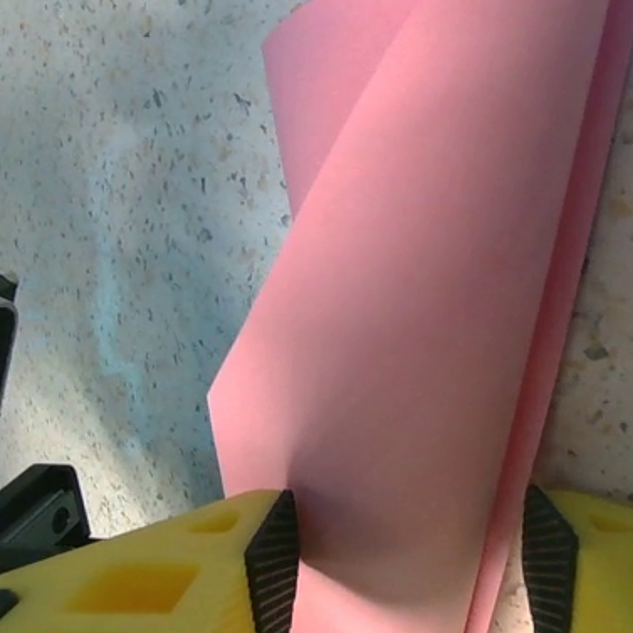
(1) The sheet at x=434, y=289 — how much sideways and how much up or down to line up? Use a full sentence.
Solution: To line the gripper up with the sheet at x=434, y=289, it should move 0.2 centimeters right and 3.9 centimeters up.
